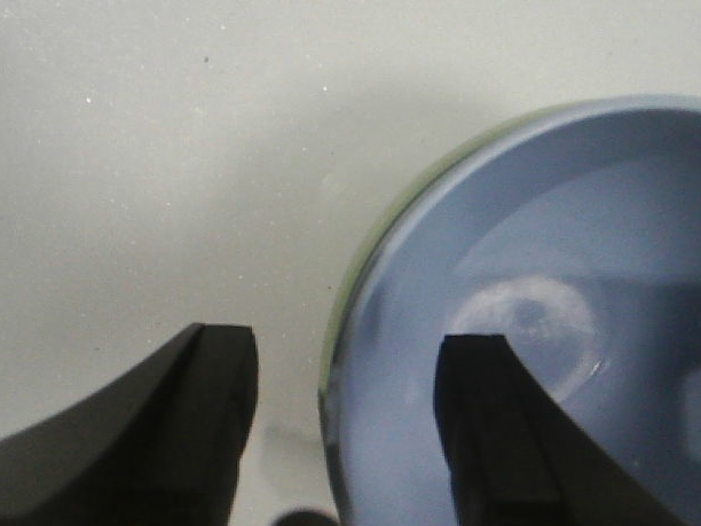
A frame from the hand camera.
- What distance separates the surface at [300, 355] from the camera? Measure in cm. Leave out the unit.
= 19.4
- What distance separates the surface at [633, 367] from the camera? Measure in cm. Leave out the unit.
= 18.0
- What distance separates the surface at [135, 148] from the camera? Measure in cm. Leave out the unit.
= 17.3
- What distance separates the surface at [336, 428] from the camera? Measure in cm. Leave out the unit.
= 12.9
